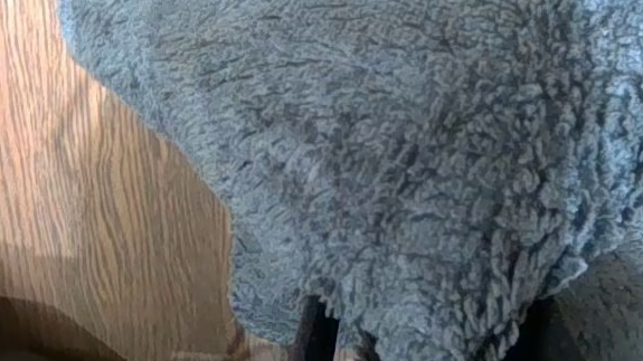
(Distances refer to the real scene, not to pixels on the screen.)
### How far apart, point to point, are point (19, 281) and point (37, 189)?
Around 8.1 centimeters.

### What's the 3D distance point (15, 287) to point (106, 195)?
Somewhere around 11.2 centimeters.

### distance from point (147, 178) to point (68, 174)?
They're about 5.4 centimeters apart.

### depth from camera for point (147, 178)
Approximately 49.9 centimeters.

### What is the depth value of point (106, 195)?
Estimated at 50.5 centimeters.

